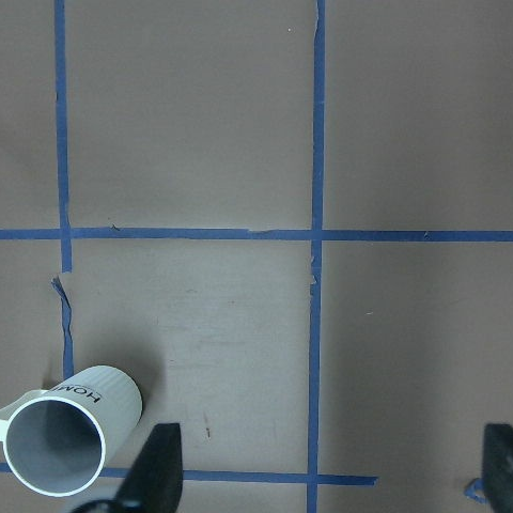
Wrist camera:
Is the cup at pixel column 60, row 433 less than 0.8 m from the gripper's fingertips?

yes

